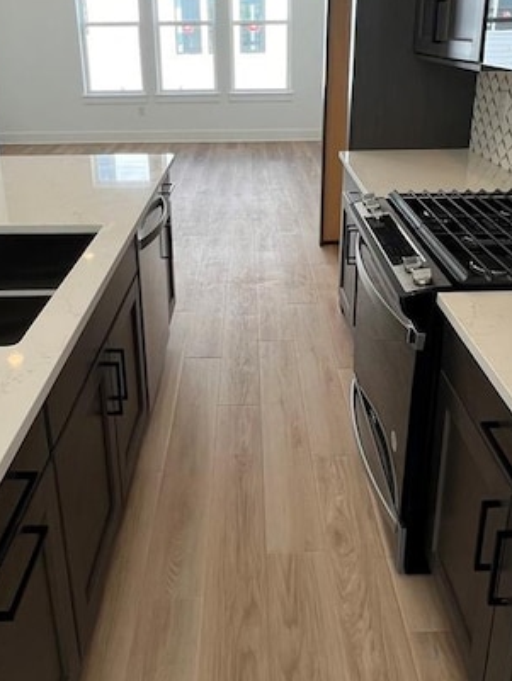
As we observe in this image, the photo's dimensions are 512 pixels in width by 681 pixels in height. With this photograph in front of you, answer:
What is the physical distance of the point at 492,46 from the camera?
1.76 meters

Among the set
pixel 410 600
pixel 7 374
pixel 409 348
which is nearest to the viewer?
pixel 7 374

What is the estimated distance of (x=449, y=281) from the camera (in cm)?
147

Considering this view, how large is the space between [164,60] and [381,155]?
16.7ft

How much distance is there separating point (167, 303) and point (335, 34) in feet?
6.36

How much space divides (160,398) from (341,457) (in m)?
0.83

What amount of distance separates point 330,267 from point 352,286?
4.02ft

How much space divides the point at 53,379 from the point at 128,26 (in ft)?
22.1

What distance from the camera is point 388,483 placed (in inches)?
74.7

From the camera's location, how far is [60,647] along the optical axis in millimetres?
1420

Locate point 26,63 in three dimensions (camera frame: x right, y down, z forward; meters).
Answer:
(-2.83, -3.41, 6.70)

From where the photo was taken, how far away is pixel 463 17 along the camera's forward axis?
1.98m

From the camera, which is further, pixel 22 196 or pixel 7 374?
pixel 22 196

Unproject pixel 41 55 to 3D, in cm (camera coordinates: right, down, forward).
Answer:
(-263, -350, 665)

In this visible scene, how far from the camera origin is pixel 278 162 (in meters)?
6.23

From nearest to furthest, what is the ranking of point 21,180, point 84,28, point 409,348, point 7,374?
point 7,374
point 409,348
point 21,180
point 84,28

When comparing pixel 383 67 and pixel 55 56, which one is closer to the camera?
pixel 383 67

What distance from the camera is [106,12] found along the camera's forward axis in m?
6.49

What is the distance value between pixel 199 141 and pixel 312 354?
4.97 metres

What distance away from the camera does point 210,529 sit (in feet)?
6.99

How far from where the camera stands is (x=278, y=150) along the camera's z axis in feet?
22.0

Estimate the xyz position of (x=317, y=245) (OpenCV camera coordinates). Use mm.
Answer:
(434, -718, 4209)

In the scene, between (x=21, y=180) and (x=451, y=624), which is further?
(x=21, y=180)
